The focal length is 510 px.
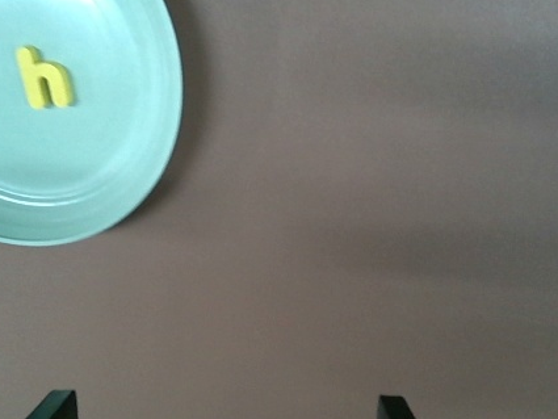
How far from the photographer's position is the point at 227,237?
0.33 meters

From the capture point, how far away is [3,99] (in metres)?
0.29

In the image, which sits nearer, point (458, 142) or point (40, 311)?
point (458, 142)

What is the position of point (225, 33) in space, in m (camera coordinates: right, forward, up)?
(-0.029, 0.278, 0.095)

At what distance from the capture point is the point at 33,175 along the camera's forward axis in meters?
0.31

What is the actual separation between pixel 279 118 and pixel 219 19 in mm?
62

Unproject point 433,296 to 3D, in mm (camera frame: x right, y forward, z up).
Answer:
(101, 334, -57)

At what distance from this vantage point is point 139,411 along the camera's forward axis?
0.38 metres

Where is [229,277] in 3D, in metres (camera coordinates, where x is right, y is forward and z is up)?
(-0.033, 0.336, -0.045)

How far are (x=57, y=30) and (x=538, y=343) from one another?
35.8cm

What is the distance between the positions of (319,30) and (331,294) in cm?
16.4

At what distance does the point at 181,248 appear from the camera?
0.33m

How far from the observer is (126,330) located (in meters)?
0.36

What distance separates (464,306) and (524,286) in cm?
3.9

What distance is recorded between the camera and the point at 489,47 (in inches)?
10.87

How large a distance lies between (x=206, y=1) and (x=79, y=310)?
0.22 metres

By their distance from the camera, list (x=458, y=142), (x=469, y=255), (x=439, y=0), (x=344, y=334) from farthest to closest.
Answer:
(x=344, y=334) → (x=469, y=255) → (x=458, y=142) → (x=439, y=0)

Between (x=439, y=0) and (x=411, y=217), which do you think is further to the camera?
(x=411, y=217)

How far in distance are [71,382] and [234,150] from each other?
0.741 feet

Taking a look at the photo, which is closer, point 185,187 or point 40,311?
point 185,187

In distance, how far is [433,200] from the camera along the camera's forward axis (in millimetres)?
310

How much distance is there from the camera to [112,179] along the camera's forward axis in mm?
301

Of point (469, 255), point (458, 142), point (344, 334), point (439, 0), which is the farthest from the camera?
point (344, 334)
